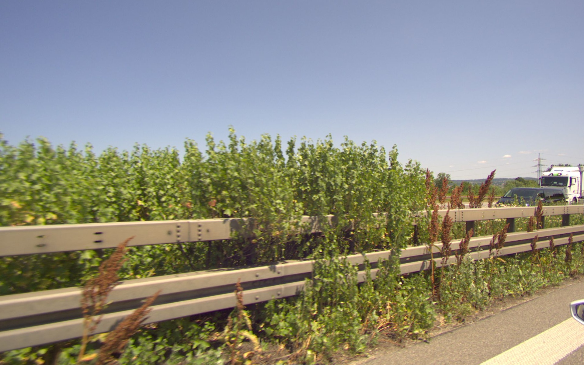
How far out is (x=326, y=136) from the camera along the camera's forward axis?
3.37 metres

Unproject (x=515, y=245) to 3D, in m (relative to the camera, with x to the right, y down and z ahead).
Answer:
(3.80, 0.99, 5.14)

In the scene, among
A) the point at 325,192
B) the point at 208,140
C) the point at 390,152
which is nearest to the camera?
the point at 208,140

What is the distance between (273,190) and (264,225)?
313 millimetres

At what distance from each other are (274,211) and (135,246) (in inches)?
45.8

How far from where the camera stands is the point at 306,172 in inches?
128

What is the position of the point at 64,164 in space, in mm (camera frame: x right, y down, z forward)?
(-2745, -228, 3571)

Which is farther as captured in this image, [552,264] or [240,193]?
[552,264]

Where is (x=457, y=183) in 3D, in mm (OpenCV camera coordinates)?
(3213, -14, 5888)

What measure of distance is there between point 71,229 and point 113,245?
0.96 ft

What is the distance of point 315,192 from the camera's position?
11.0 feet

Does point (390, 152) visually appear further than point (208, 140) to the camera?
Yes

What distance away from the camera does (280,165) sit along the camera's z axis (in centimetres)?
328

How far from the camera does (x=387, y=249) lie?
12.7 ft

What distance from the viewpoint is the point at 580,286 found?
4.65 metres

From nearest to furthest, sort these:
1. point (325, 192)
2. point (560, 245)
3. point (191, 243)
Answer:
point (191, 243) < point (325, 192) < point (560, 245)

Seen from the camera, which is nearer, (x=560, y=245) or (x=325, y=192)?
(x=325, y=192)

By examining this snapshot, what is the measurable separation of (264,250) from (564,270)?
5527 millimetres

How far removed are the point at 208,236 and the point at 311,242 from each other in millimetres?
1093

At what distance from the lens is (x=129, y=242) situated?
235 centimetres

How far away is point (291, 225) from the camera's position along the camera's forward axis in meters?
2.74

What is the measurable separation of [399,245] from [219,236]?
6.39ft

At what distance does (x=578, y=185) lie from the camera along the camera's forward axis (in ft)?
101
